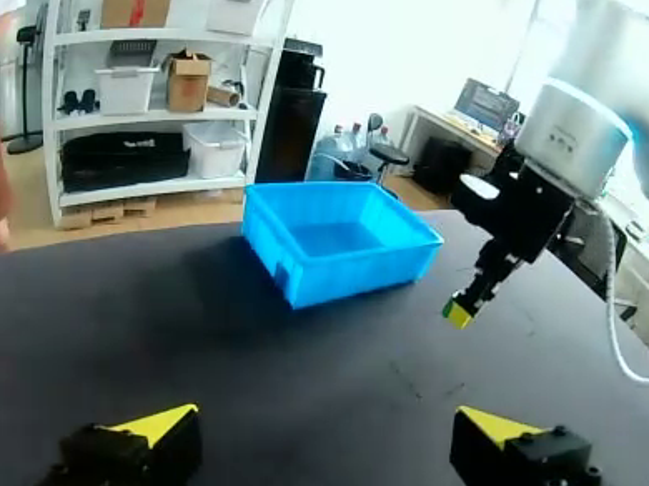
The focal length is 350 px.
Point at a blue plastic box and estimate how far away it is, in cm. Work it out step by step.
Position in the image: (333, 242)
Edge pixels: (252, 246), (442, 239)
Span in the image = √((442 − 252)² + (246 − 239)²) = 190 px
Actual span ≈ 25.6 cm
Depth = focal length × actual span ÷ span in the image = 350 × 25.6 ÷ 190 = 47.2 cm
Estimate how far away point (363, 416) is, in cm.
30.4
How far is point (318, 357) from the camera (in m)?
0.346
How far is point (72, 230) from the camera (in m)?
1.398
